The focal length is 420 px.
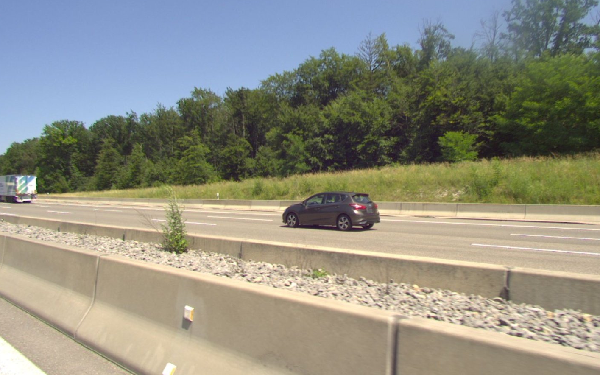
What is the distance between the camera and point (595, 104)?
30203 mm

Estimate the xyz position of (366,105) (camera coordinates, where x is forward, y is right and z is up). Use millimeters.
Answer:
(51147, 8104, 9681)

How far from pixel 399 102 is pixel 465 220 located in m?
33.5

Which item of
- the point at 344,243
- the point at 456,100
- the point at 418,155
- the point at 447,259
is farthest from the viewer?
the point at 418,155

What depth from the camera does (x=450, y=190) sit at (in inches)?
1136

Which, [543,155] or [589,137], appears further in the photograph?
[543,155]

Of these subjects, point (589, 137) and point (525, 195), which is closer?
point (525, 195)

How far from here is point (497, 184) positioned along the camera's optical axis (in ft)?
88.9

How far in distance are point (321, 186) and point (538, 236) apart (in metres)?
24.3

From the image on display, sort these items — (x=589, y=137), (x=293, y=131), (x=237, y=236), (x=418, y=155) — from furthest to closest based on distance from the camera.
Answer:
(x=293, y=131) > (x=418, y=155) > (x=589, y=137) > (x=237, y=236)

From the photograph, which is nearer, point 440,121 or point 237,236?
point 237,236

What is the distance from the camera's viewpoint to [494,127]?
125 ft

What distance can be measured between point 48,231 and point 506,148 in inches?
1406

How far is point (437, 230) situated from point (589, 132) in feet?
74.4

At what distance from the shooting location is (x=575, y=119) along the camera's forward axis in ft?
106

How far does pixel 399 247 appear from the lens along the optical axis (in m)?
11.2

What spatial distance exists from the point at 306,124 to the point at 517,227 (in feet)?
126

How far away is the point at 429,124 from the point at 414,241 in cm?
3699

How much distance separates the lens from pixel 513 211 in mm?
21445

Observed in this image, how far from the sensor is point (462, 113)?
41.3 m

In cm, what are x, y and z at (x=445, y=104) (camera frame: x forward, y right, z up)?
(4520, 1564, 867)

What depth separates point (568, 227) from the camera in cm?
1714

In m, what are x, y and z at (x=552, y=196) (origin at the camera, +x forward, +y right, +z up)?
(23.65, 14.28, -0.47)
